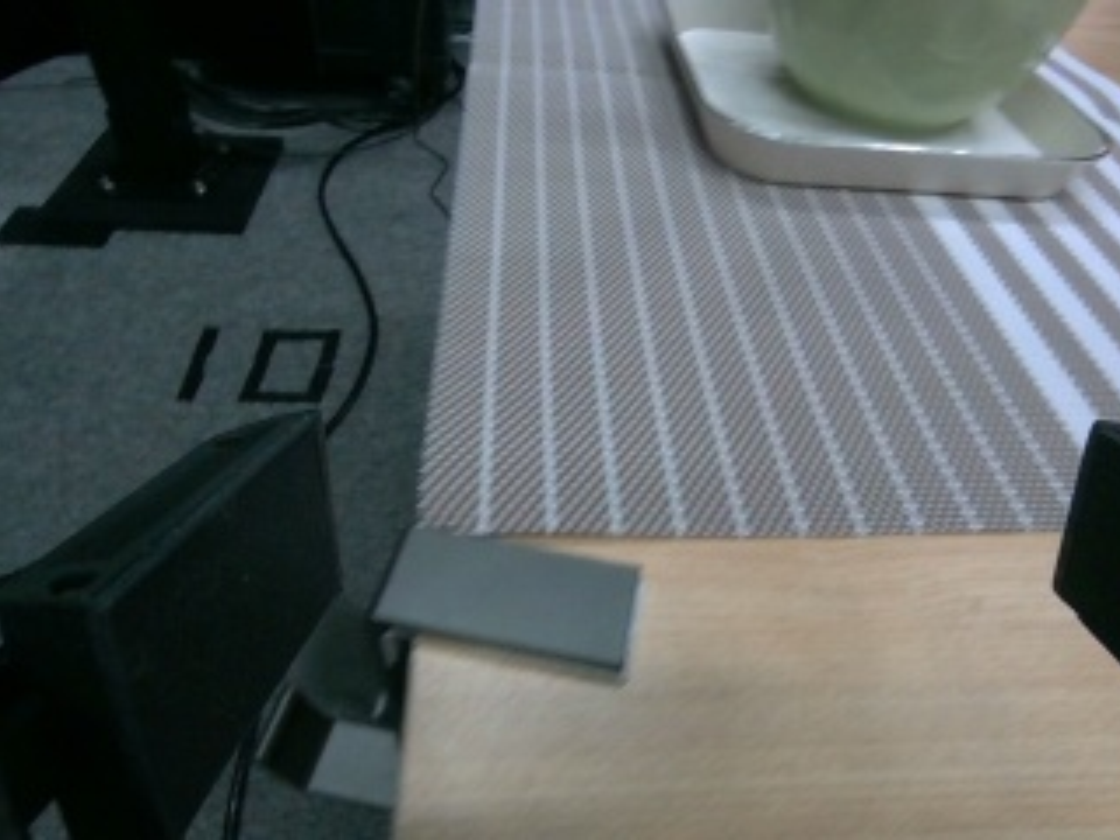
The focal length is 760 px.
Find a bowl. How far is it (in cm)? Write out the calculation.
Location: (918, 54)
Edge pixels: (782, 64), (1034, 64)
Apparent size = 1034 - 782 = 252 px
Actual size: about 8.7 cm
Depth = focal length * actual size / apparent size = 760 * 8.7 / 252 = 26.2 cm
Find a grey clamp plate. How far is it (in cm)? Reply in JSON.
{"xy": [505, 600], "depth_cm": 13.5}
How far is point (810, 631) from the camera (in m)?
0.140
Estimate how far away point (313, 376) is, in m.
1.003
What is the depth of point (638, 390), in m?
0.180
